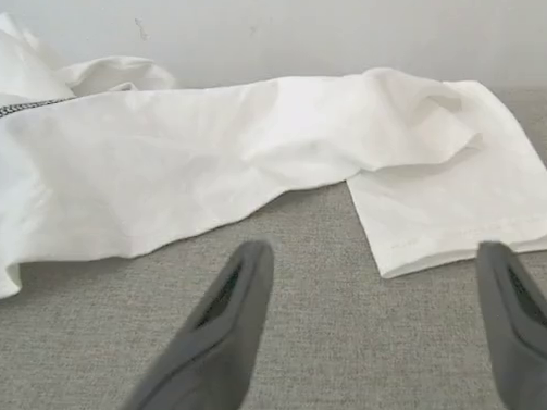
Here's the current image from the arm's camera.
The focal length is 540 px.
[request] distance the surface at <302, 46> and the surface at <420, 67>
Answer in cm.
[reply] 11
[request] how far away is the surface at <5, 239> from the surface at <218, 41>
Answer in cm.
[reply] 33
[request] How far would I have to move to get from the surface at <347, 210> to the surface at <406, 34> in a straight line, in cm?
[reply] 27
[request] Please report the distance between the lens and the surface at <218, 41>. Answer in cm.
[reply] 51
